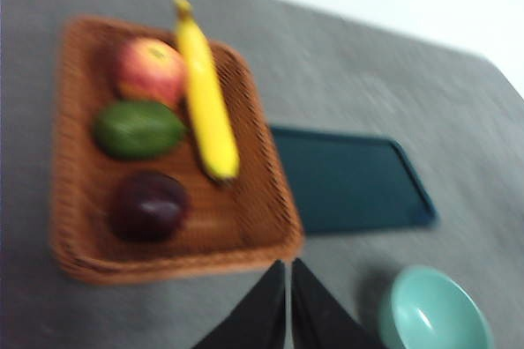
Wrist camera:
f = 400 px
Q1. Determine if the end effector, advanced 20 in along its pointing direction, would still be short of the round red-yellow apple.
A1. nope

Q2. up or down in the cam view to aim at the round red-yellow apple
A2. up

Q3. Along the line the hand is pointing, how far ahead of the fingertips does the long yellow banana lie? (Unit: inches)
A3. 12.6

Q4. Does aligning the hand with the oval dark green fruit involve moving right?
A4. nope

Q5. What's the remaining forward stroke to the oval dark green fruit? (Unit: inches)
A5. 9.6

